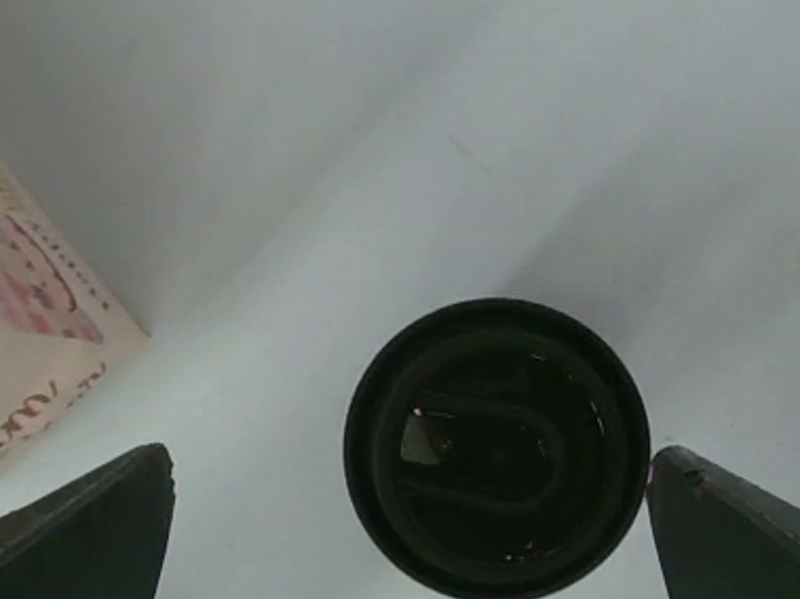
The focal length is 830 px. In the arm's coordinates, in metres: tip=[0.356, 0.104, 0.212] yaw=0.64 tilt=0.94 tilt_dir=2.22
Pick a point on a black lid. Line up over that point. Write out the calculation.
Black lid: at (497, 431)
Where the gripper would land: (415, 441)
Offset right in the image ≈ 0.023 m
Offset up in the image ≈ 0.003 m
Image right, in the arm's axes = (cos(yaw), sin(yaw)) = (cos(0.64), sin(0.64)) = (0.802, 0.597)
Image up, in the arm's axes = (-sin(yaw), cos(yaw)) = (-0.597, 0.802)
Move = offset right · image right + offset up · image up = 0.023 · (0.802, 0.597) + 0.003 · (-0.597, 0.802) = (0.017, 0.016) m
Goal = tip + move = (0.356, 0.104) + (0.017, 0.016) = (0.373, 0.120) m
Distance to move = √(0.017² + 0.016²) = 0.023 m
Lined up before the move (within 0.02 m)? 0.023 ≥ 0.02, so no
